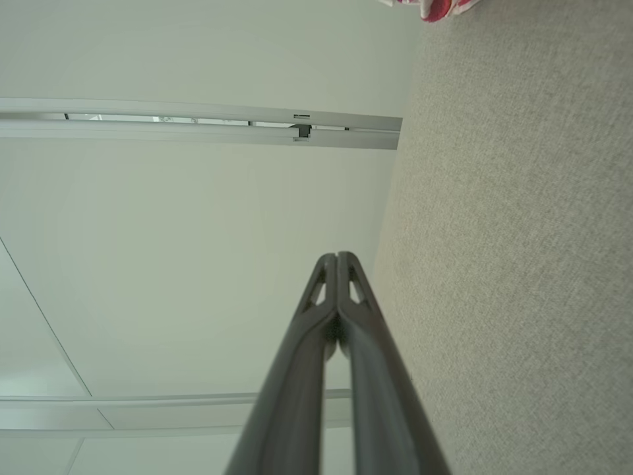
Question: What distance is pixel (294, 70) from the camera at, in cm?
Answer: About 54.3 cm.

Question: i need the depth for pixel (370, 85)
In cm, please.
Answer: About 58.0 cm.

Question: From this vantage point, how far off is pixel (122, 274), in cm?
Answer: About 70.2 cm.

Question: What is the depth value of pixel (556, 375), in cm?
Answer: About 16.2 cm.

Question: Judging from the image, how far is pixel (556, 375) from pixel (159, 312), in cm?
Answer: About 77.9 cm.

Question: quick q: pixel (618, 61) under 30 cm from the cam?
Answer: Yes.

